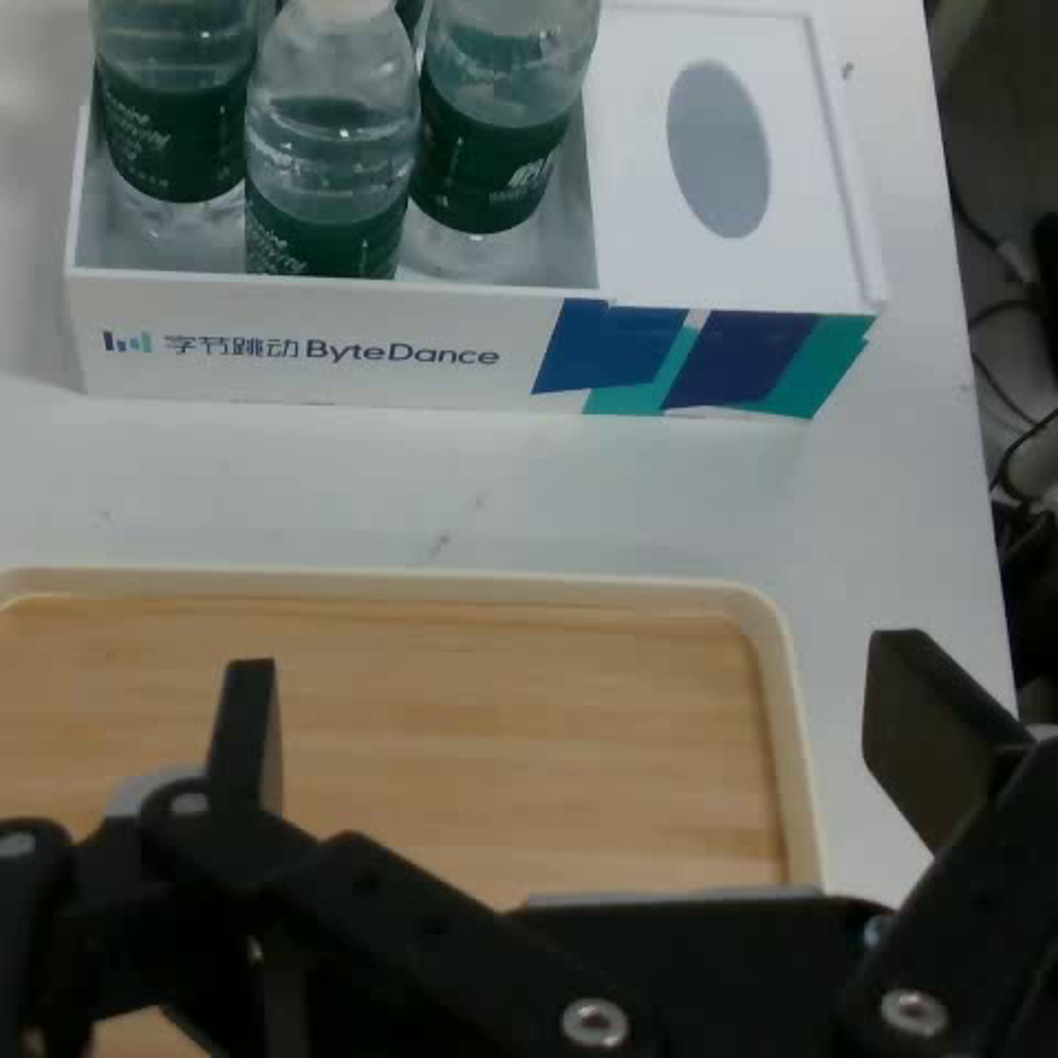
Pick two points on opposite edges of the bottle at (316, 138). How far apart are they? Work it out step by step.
Physical size ≈ 5.6 cm
Opposite edges: (247, 138), (417, 138)
Size in the image = 417 − 247 = 170 px
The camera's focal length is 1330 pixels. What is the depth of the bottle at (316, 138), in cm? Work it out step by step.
Distance = focal length × physical size / size in the image = 1330 × 5.6 / 170 = 43.8 cm
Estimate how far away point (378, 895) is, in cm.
11.3
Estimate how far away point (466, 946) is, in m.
0.104
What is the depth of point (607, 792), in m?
0.479
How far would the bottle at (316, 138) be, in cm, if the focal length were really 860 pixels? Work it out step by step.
Distance = focal length × physical size / size in the image = 860 × 5.6 / 170 = 28.3 cm
